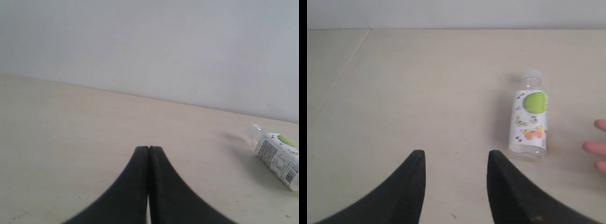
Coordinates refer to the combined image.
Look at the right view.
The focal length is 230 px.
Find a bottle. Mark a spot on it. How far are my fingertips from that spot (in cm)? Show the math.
Where the fingertips would meet: at (458, 167), depth ~ 12.0 cm
Bottle: at (531, 117), depth ~ 41.2 cm
Forward = object depth - fingertip depth = 41.2 - 12.0 = 29.2 cm
Right of the fingertips ~ 13.3 cm
Down from the fingertips ~ -0.8 cm
Distance = sqrt(forward**2 + right**2 + down**2) = sqrt(29.2**2 + 13.3**2 + (-0.8)**2) = 32.1 cm
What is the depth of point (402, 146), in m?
0.58
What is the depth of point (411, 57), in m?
0.74
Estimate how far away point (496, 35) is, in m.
0.63
